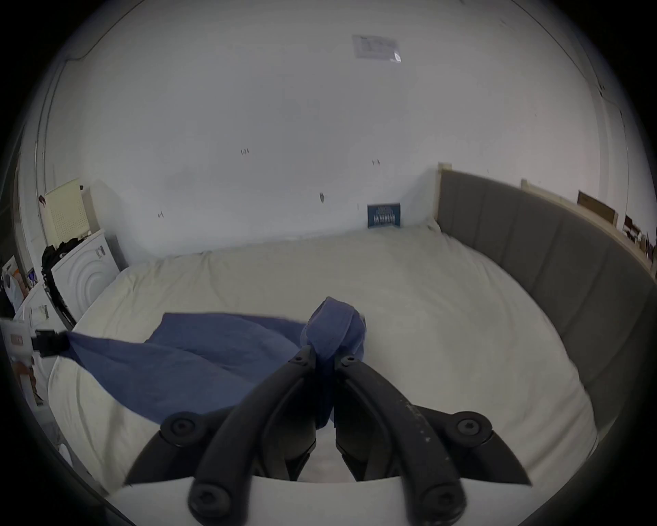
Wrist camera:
**Which has more distance from the camera: pixel [434, 256] or pixel [494, 228]?
Options: pixel [494, 228] | pixel [434, 256]**
pixel [434, 256]

**I'd like the distance from the camera to pixel [359, 109].
Options: 137 centimeters | 269 centimeters | 69 centimeters**
69 centimeters

**depth of pixel [196, 354]
Options: 34 centimeters | 52 centimeters**
34 centimeters

**Which of pixel [228, 122] and pixel [196, 302] is the camera farther from?
Options: pixel [228, 122] | pixel [196, 302]**
pixel [228, 122]

**Quick one: depth of pixel [440, 206]?
Options: 80 centimeters | 139 centimeters**
80 centimeters

